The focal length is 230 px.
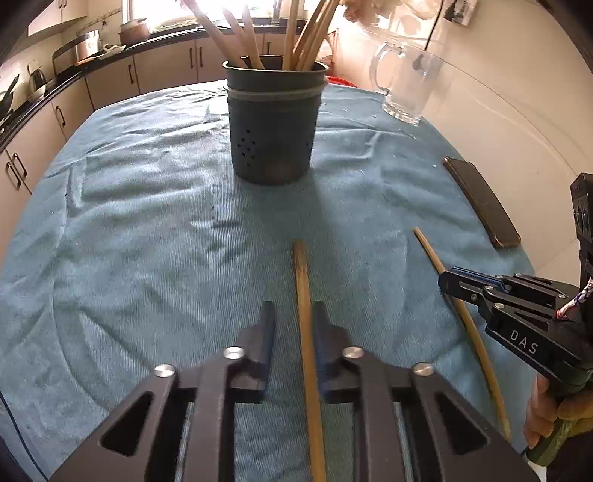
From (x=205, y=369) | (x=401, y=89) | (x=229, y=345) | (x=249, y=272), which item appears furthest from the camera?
(x=401, y=89)

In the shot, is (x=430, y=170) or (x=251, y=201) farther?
(x=430, y=170)

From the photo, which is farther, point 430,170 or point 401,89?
point 401,89

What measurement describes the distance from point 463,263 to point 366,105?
0.33 meters

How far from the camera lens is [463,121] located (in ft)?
1.26

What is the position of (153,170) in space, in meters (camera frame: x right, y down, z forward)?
(-0.144, -0.072, 0.194)

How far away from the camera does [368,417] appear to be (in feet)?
0.15

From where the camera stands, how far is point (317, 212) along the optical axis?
0.19 m

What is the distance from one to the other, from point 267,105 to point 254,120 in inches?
0.63

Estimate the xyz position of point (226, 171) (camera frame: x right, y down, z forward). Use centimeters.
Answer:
(-6.6, -6.6, 20.4)

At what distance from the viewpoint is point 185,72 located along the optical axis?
92.5 cm

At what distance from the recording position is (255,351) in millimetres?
80

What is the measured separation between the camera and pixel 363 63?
698mm

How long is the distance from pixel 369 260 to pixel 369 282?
19 millimetres

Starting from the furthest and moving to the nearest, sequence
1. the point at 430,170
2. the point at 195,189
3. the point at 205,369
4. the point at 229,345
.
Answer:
the point at 430,170 > the point at 195,189 > the point at 229,345 > the point at 205,369

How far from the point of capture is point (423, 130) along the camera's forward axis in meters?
0.35

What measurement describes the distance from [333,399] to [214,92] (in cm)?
43.2

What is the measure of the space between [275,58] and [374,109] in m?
0.27

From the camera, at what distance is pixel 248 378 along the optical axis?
2.73 inches

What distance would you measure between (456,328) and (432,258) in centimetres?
6.5

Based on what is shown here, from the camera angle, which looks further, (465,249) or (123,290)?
(465,249)

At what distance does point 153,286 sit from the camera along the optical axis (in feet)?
0.44

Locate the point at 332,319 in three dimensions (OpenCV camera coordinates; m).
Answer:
(0.023, 0.050, 0.141)
